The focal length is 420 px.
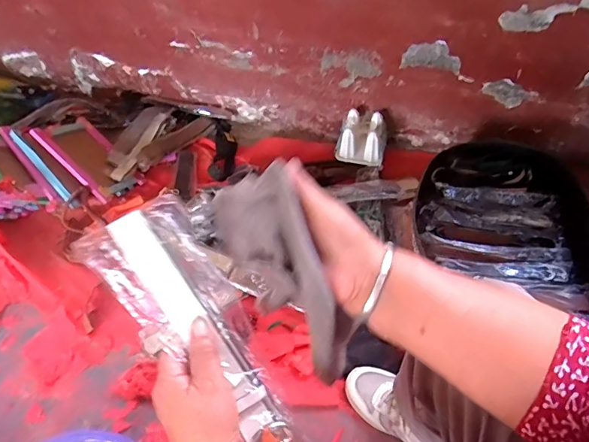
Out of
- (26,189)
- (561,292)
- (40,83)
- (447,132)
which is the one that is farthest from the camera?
(40,83)

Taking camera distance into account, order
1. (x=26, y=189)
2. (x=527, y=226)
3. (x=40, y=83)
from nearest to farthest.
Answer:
1. (x=527, y=226)
2. (x=26, y=189)
3. (x=40, y=83)

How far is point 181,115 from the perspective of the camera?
127.4 centimetres

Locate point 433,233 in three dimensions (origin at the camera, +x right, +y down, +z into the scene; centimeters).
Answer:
(29.0, 2.6, 86.4)

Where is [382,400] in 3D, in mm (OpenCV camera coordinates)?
(156, 315, 737)

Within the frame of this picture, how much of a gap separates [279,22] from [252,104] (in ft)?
0.883

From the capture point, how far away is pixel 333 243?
0.349 meters

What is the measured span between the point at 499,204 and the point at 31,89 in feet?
4.606

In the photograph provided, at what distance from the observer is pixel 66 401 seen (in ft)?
2.708

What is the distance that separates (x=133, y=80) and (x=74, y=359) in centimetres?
79.4

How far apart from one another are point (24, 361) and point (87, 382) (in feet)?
0.506

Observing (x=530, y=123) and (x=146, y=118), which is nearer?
(x=530, y=123)

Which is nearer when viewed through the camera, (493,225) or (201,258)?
(201,258)

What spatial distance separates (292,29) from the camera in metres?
1.020

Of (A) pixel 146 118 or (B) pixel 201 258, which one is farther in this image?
(A) pixel 146 118

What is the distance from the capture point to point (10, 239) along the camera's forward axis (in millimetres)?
1061

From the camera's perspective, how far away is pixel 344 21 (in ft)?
3.172

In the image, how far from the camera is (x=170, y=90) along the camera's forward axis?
1.261 m

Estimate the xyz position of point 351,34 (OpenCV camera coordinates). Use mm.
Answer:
(136, -436, 984)

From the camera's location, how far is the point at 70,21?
118.0 centimetres

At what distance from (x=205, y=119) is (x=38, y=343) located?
0.723m

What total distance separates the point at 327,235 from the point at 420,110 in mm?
861

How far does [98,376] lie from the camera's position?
835mm
